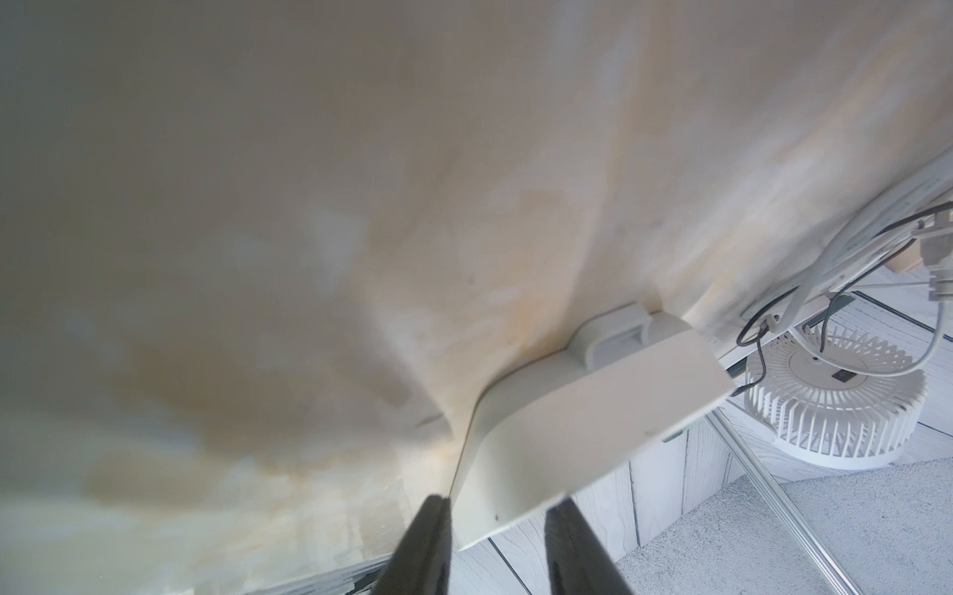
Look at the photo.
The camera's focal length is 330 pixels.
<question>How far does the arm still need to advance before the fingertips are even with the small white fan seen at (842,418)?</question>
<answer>Roughly 15.8 centimeters.</answer>
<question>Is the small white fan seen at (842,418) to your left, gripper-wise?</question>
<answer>no</answer>
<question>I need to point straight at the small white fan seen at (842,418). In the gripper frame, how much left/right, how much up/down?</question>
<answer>31.8 centimeters right; 12.7 centimeters down.</answer>
